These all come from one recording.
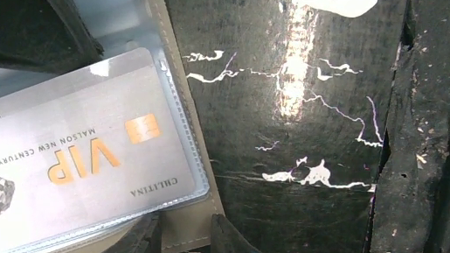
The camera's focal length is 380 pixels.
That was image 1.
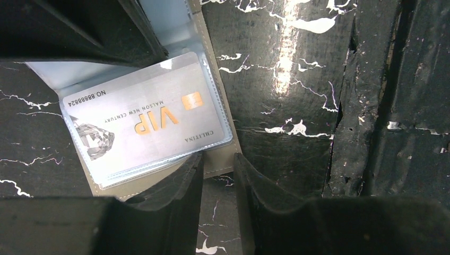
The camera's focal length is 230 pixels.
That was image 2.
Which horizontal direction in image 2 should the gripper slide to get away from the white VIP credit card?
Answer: right
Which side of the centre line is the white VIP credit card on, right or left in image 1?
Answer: left
